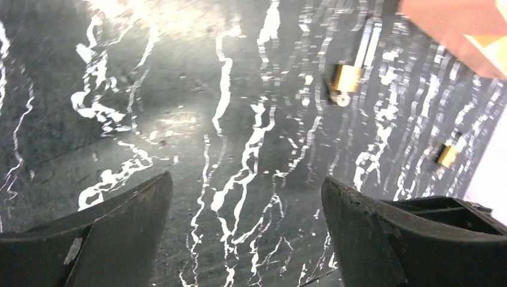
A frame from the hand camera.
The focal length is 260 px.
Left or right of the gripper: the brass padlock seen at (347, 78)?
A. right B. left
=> A.
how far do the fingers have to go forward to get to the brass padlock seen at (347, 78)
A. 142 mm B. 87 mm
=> A.
